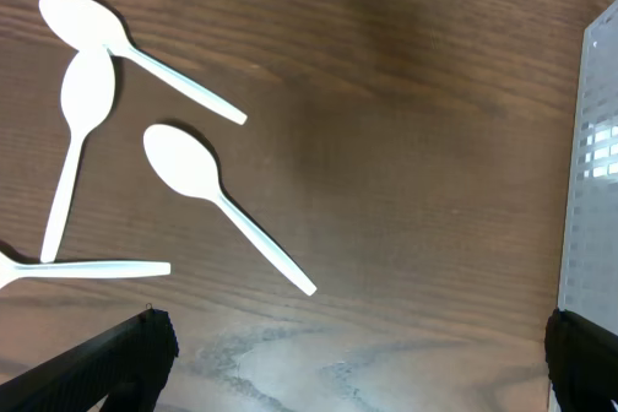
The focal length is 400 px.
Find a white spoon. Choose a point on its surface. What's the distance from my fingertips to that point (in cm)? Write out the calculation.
Where the fingertips would meet: pixel (351, 333), depth ~ 9.5 cm
White spoon: pixel (182, 160), depth ~ 29.6 cm
Forward = object depth - fingertip depth = 29.6 - 9.5 = 20.1 cm
Right of the fingertips ~ -12.8 cm
Down from the fingertips ~ -5.8 cm
Distance = sqrt(forward**2 + right**2 + down**2) = sqrt(20.1**2 + (-12.8)**2 + (-5.8)**2) = 24.5 cm
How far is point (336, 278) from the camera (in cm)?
30.1
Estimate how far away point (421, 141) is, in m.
0.32
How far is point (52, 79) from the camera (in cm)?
29.7
